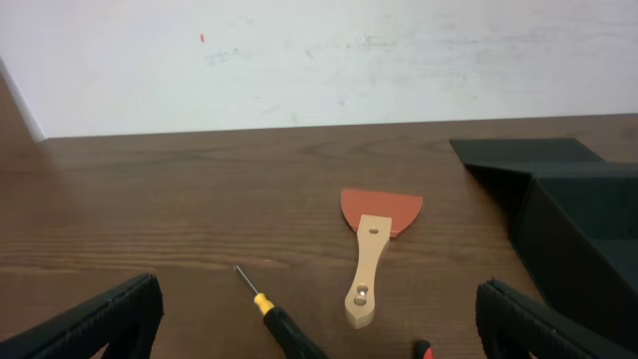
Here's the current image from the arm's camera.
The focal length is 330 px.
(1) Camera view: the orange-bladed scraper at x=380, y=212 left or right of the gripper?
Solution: right
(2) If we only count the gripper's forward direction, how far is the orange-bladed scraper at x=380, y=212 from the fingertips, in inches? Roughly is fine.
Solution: 9
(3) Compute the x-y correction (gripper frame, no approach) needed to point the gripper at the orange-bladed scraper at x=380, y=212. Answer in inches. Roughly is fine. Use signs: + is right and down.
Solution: 3, 5
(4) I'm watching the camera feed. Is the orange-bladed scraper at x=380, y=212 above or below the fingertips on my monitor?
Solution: above
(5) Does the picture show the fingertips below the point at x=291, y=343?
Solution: no
